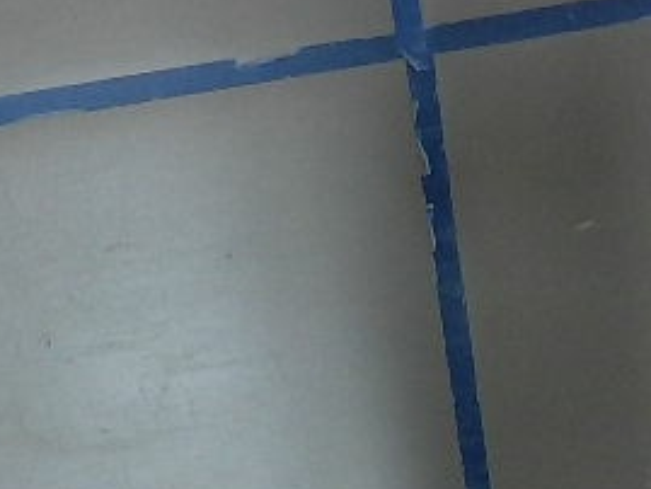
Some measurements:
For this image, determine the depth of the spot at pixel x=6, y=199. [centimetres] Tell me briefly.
The spot at pixel x=6, y=199 has a depth from the camera of 41.2 cm.
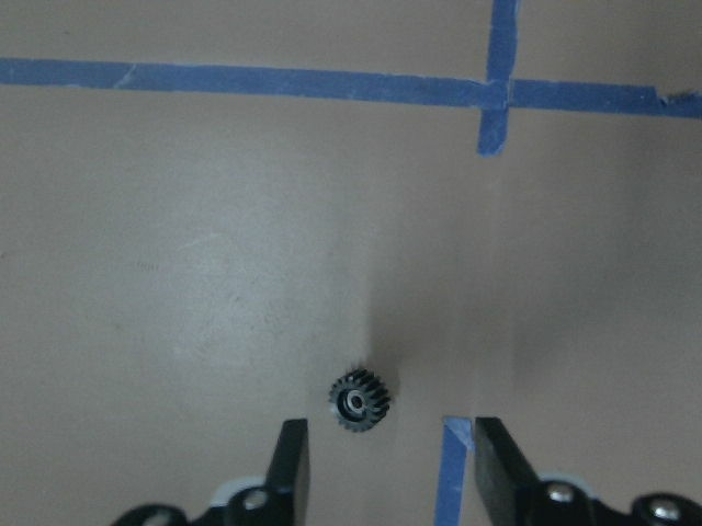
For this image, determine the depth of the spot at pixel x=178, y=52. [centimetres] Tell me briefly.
The spot at pixel x=178, y=52 has a depth from the camera of 19.2 cm.
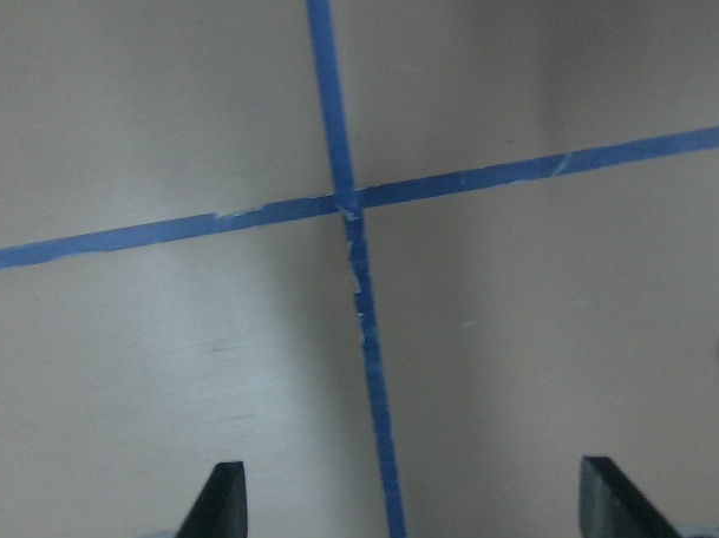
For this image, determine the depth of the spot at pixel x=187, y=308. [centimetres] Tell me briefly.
The spot at pixel x=187, y=308 has a depth from the camera of 28.2 cm.
